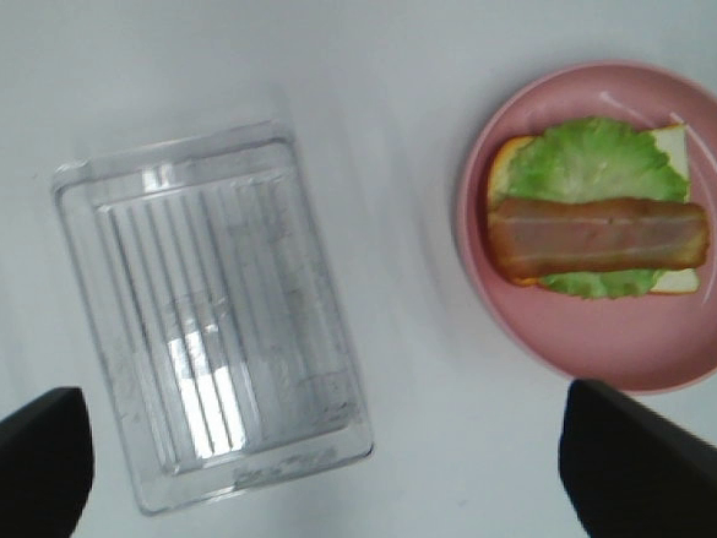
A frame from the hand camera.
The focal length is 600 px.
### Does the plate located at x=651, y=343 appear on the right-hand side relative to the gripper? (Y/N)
Y

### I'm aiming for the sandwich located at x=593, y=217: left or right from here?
right

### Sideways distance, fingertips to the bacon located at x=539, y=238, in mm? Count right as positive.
+132

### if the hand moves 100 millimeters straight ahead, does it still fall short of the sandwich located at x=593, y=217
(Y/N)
Y

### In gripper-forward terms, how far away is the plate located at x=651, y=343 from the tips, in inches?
9.7

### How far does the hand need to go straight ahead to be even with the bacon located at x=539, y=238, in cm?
24.4

